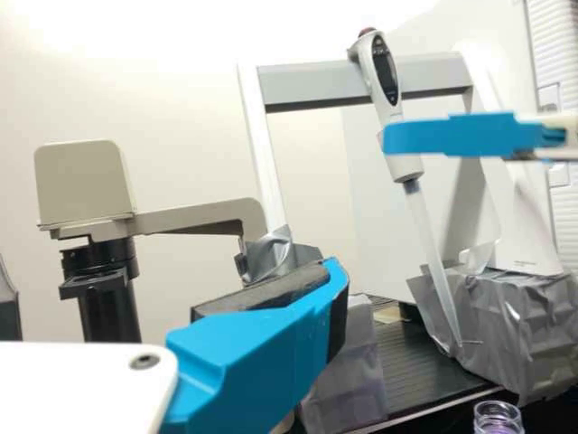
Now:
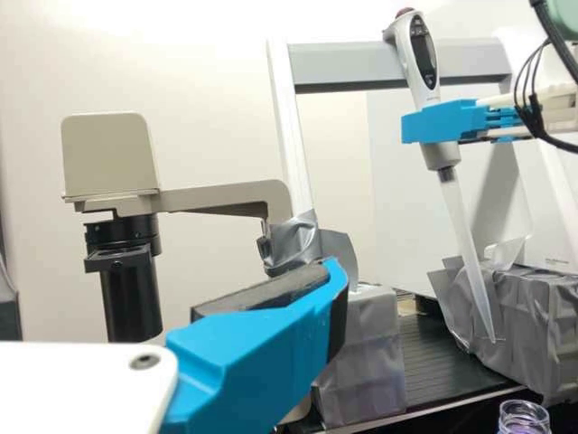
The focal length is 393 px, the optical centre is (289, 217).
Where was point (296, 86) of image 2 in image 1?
[267, 106]
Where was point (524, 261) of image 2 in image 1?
[495, 264]
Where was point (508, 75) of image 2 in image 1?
[470, 87]
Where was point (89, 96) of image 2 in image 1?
[68, 119]
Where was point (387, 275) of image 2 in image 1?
[371, 282]
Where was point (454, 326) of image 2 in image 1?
[435, 331]
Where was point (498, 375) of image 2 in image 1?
[477, 377]
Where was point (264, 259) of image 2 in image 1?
[242, 276]
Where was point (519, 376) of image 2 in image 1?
[496, 377]
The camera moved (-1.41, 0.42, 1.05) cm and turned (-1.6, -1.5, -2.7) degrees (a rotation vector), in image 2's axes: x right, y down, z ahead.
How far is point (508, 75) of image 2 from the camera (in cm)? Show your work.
Same point in image 1: (470, 87)
Lens distortion: small
With the camera's turn undone = (470, 87) rotated by (1.6, 1.5, 2.7) degrees = (491, 82)
Parallax in x = 491 − 508 = -17 px
Pixels from centre = 491 − 289 = 202 px
Depth = (focal length × move right − pixels from centre × move ahead) / parallax = (393 × (-1.41) − 202 × 1.05) / (-17) = (-554.13 − 212.1) / (-17) = -766.23 / (-17) = 45.1 cm
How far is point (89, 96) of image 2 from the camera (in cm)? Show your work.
Same point in image 1: (68, 119)
Lens distortion: small
With the camera's turn undone = (68, 119) rotated by (1.6, 1.5, 2.7) degrees = (85, 99)
Parallax in x = 85 − 89 = -4 px, too small to triangulate
Estimated depth ≈ 94.5 cm
